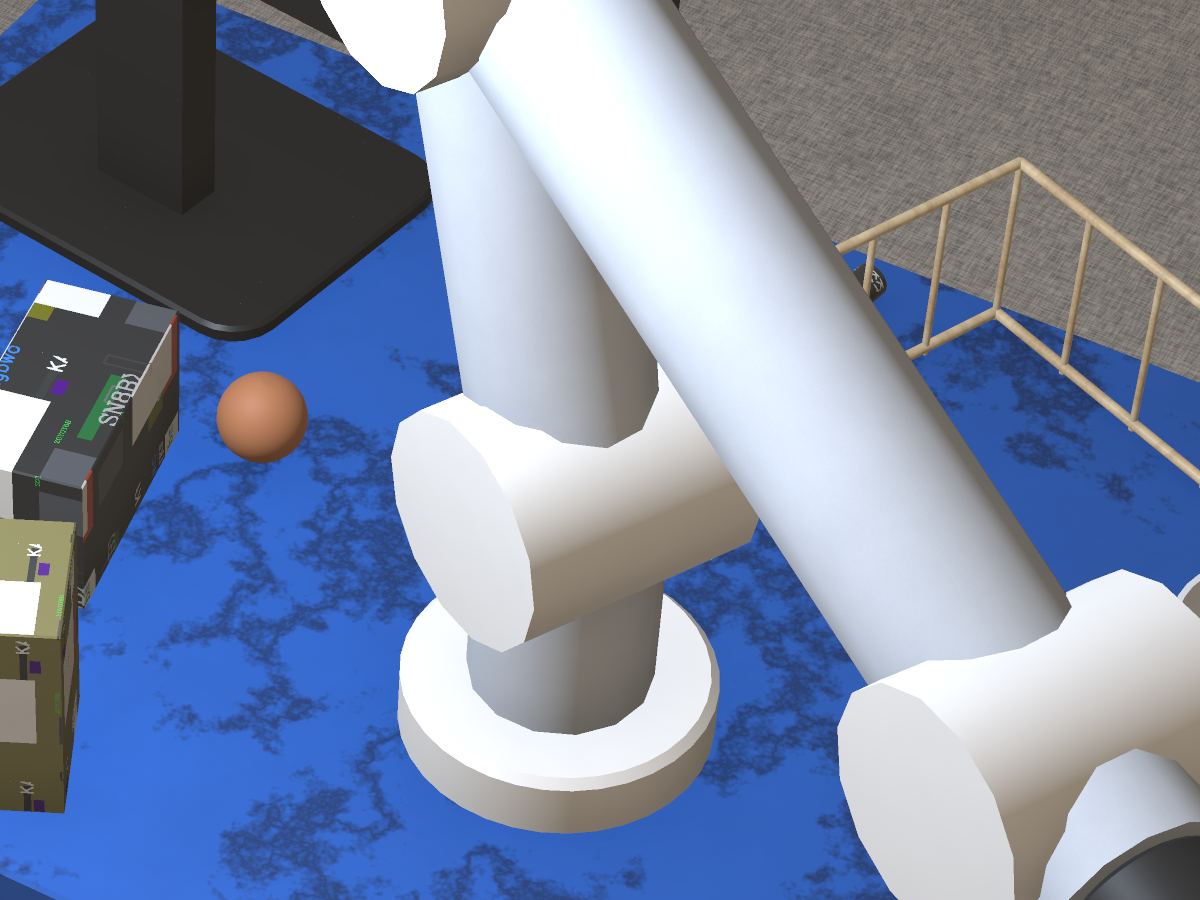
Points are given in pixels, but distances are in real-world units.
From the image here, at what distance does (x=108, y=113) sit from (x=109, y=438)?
265 mm

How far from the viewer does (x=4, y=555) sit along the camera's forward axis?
188.2 cm

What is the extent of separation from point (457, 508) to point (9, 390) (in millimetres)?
262

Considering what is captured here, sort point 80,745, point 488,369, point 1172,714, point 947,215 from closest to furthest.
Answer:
point 1172,714, point 488,369, point 80,745, point 947,215

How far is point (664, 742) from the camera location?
6.331 feet

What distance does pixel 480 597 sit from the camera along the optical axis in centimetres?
186.4

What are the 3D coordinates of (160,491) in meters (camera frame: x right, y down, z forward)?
(-0.205, 0.019, 2.074)

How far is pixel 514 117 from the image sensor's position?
68.32 inches

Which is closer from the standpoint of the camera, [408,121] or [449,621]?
[449,621]

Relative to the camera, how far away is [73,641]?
192.1cm

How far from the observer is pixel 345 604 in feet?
6.653

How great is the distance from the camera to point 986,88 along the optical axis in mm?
3367

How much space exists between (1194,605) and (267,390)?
438mm

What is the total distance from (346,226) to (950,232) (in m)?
1.102

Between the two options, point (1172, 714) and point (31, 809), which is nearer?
point (1172, 714)

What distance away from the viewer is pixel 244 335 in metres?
2.150

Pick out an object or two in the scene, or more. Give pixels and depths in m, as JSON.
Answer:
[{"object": "box", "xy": [87, 415], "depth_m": 1.997}]

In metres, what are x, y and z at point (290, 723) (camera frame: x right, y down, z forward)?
(-0.137, 0.121, 1.971)
